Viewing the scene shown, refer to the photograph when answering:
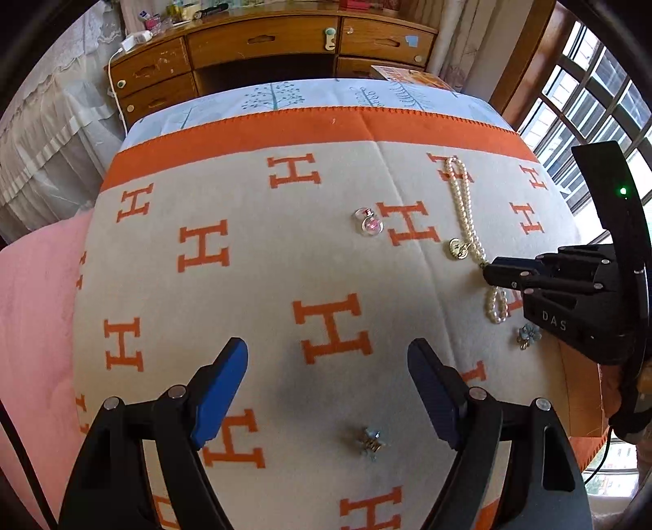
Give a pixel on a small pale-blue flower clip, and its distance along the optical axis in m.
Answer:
(370, 443), 0.136 m

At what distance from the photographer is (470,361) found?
16.1 centimetres

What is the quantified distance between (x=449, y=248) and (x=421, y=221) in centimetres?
3.3

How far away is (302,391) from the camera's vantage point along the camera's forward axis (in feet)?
0.493

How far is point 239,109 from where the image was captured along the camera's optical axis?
0.261m

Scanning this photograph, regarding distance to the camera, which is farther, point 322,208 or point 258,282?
point 322,208

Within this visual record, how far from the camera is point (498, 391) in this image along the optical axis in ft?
0.495

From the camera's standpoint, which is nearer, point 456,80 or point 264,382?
point 264,382

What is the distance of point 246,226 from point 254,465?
0.180 meters

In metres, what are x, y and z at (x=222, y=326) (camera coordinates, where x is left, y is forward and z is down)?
(0.071, 0.162, 0.035)

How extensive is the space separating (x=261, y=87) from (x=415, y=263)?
1.104 feet

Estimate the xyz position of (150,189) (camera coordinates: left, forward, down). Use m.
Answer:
(0.182, 0.205, -0.091)

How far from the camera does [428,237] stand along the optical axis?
0.198 metres

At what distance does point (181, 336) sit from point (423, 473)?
0.203 meters

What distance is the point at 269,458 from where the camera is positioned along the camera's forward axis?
0.131 meters

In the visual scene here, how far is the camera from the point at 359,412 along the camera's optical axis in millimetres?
146

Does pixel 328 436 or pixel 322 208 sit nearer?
pixel 328 436

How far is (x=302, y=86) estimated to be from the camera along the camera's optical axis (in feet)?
0.956

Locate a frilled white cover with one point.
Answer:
(45, 135)
